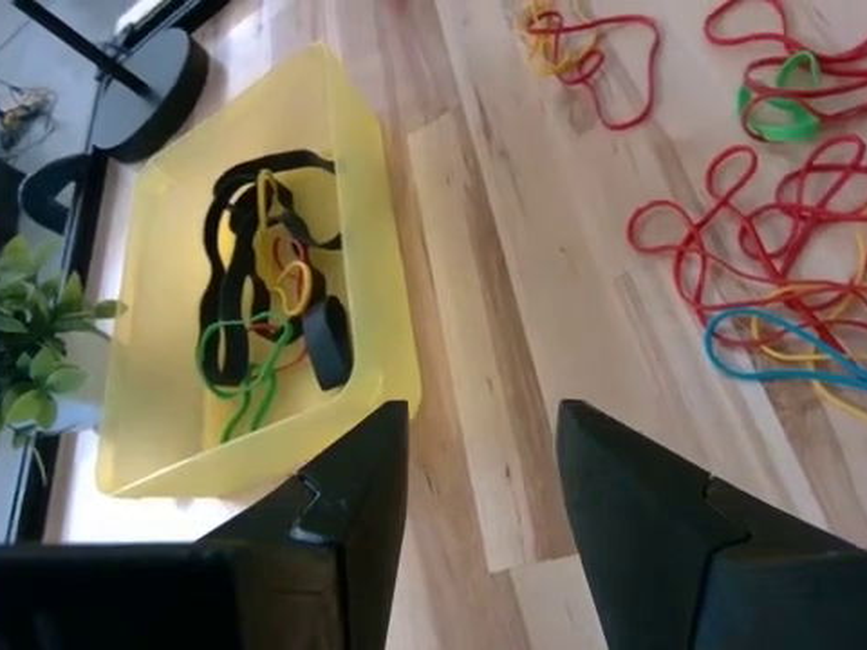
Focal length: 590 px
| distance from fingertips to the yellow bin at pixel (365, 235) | 0.22 meters |
